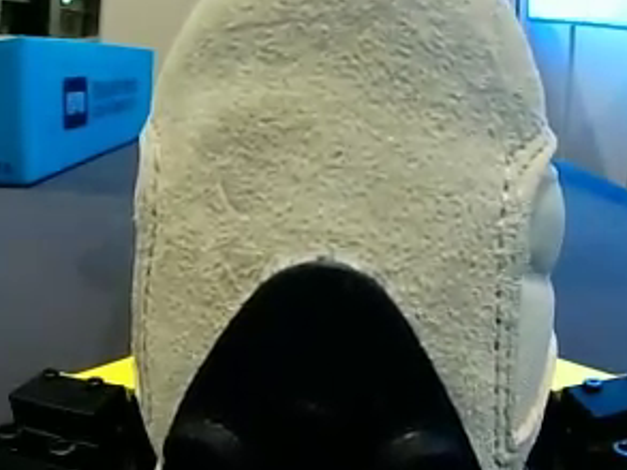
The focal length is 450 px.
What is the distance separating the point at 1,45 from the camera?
1.036ft

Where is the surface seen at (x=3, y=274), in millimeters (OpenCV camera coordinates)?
(-171, 27, 207)

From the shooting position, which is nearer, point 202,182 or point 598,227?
point 202,182

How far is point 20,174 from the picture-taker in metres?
0.363

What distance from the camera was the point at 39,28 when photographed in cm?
478.5

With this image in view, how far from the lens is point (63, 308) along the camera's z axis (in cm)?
18.6

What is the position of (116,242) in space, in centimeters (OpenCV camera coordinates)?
(-12.3, 0.7, 26.4)

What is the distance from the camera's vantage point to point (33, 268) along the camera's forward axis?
219 mm

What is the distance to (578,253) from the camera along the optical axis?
26.5 centimetres

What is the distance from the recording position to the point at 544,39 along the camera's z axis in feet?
5.812

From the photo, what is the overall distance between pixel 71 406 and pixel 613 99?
255.5cm

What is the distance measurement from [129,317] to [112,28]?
2.753m

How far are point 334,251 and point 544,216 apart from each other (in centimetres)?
3.2

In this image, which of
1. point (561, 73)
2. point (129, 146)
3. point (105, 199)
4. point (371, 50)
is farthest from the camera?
point (561, 73)

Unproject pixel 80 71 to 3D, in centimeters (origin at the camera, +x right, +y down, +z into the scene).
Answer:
(-26.8, -17.6, 43.9)

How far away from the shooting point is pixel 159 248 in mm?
64

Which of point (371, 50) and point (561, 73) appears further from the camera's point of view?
point (561, 73)

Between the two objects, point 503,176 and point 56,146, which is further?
point 56,146

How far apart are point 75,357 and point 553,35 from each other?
2213mm

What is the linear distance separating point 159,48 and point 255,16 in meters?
2.659

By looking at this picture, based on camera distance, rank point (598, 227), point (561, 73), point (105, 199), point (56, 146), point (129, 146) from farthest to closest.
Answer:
point (561, 73)
point (129, 146)
point (56, 146)
point (105, 199)
point (598, 227)

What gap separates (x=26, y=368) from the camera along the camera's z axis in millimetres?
141

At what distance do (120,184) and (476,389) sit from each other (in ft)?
1.321
